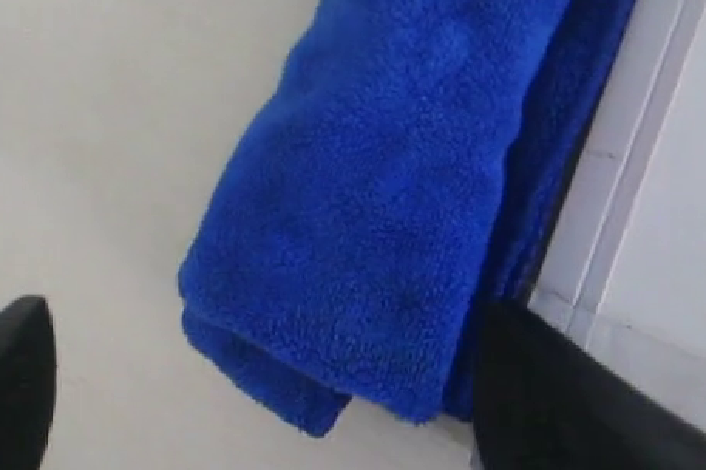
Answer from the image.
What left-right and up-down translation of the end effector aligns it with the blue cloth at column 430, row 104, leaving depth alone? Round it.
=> right: 3 cm and up: 2 cm
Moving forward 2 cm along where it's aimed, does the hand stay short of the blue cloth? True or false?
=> true
